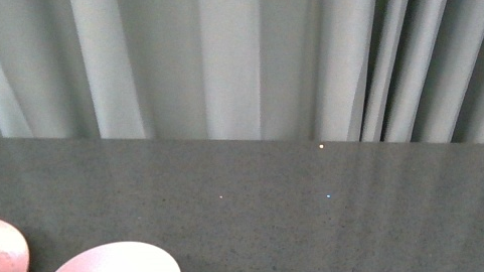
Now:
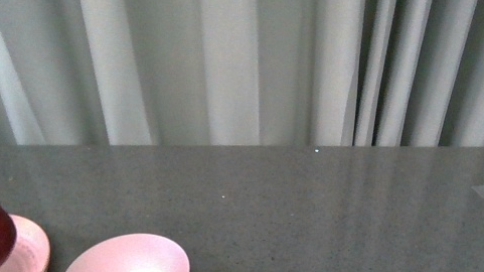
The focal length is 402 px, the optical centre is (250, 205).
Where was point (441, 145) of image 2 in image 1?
[454, 141]
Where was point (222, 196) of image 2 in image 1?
[220, 197]
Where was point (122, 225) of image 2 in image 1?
[111, 228]
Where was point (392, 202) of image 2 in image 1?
[404, 205]
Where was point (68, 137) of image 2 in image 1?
[57, 129]
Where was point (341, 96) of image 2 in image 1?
[349, 88]
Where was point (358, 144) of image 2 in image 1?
[366, 138]
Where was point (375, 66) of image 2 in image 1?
[387, 57]
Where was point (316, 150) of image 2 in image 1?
[321, 146]
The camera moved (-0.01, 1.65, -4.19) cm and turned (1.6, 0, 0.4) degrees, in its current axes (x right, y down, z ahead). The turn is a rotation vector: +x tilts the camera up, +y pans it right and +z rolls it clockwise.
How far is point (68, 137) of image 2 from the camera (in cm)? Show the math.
Match in image 1: (57, 129)
Lens distortion: small
With the camera's turn undone = (57, 129) rotated by (-1.6, 0, -0.4) degrees = (57, 142)
Parallax in x = 57 - 68 = -11 px
Pixels from centre = 57 - 250 = -193 px
Depth = (focal length * move right - pixels from centre * move ahead) / parallax = (402 * (-0.01) - (-193) * (-4.19)) / (-11) = (-4.02 - 808.67) / (-11) = -812.69 / (-11) = 73.9 cm
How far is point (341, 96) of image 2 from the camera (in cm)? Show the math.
Match in image 1: (349, 88)
Lens distortion: small
With the camera's turn undone = (349, 88) rotated by (-1.6, 0, -0.4) degrees = (347, 99)
Parallax in x = 347 - 341 = 6 px, too small to triangulate
Depth: about 64.9 cm
